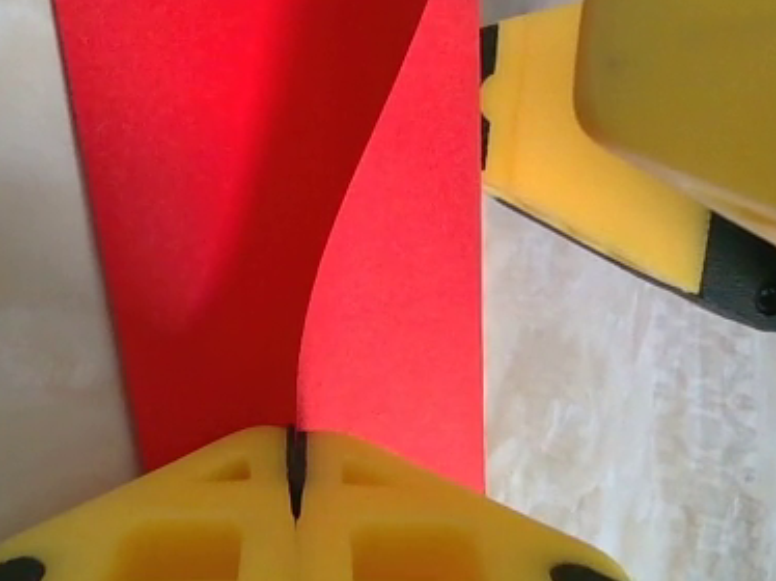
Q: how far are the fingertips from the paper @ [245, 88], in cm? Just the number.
4.6
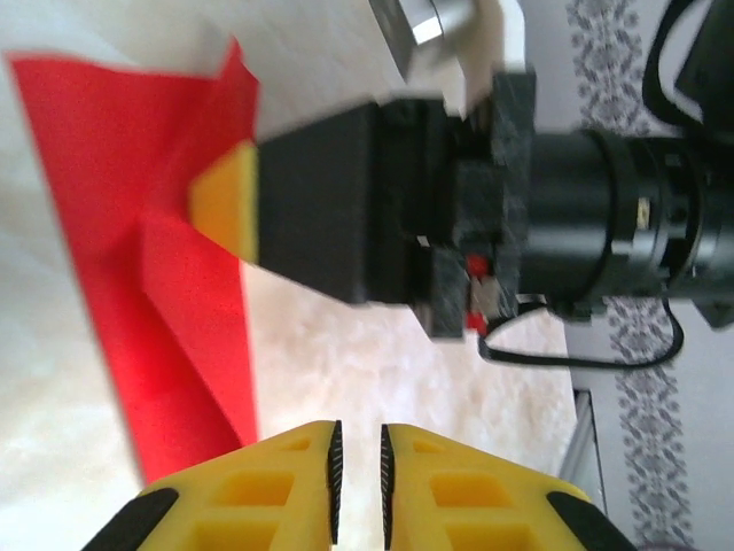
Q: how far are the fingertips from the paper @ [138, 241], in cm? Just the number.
9.7
